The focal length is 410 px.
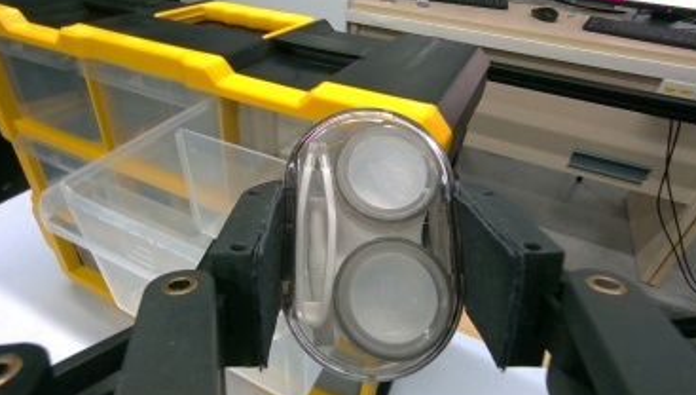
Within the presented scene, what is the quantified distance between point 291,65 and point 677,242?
1.54 metres

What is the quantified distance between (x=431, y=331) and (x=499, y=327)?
15 millimetres

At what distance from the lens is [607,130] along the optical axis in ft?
4.14

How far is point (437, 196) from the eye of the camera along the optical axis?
9.8cm

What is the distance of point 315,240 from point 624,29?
1.48m

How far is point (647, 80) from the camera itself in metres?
1.13

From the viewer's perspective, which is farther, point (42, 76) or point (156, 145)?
point (42, 76)

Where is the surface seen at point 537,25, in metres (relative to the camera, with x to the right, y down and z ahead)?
(0.581, -0.527, 1.267)

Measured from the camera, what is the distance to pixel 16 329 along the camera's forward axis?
16.79 inches

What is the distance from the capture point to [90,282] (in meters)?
0.46

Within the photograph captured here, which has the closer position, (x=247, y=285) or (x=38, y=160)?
(x=247, y=285)

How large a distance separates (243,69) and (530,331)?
21.8 centimetres

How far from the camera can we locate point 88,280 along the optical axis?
0.46 metres

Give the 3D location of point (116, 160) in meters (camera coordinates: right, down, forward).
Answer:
(-0.108, -0.017, 0.188)

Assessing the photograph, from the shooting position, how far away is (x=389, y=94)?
206 millimetres

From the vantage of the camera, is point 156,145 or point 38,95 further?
point 38,95

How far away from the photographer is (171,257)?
16.2 cm

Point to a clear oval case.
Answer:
(372, 244)

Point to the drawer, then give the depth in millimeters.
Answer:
(179, 204), 237 millimeters
